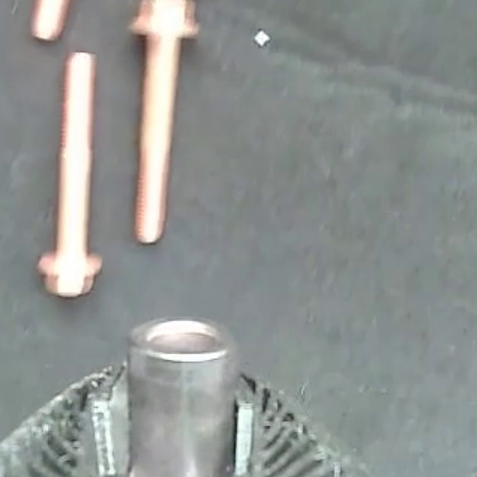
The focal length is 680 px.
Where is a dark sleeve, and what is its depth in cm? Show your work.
Position in the image: (185, 458)
Opposite edges: (129, 435), (234, 435)
Apparent span = 234 - 129 = 105 px
Real span ≈ 1.9 cm
Distance = focal length · real span / apparent span = 680 · 1.9 / 105 = 12.3 cm
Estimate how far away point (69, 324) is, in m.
0.251
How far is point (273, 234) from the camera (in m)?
0.239
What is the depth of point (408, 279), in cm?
24.3
